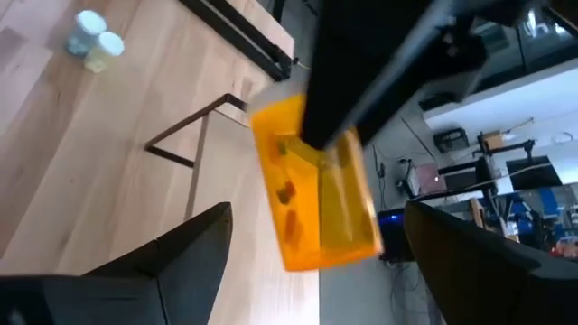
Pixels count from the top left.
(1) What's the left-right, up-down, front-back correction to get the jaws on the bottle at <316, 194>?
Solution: 0.002 m left, 0.002 m up, 0.009 m forward
